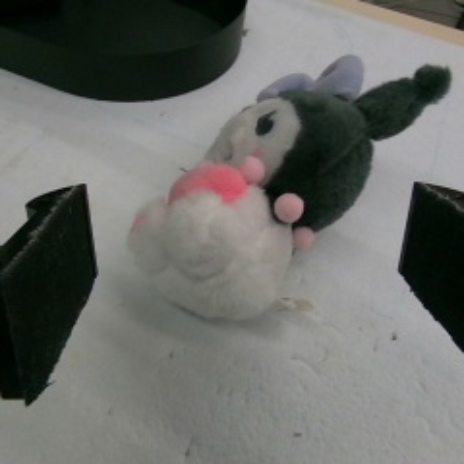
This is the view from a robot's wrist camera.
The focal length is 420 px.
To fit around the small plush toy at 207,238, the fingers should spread 0.053 m.
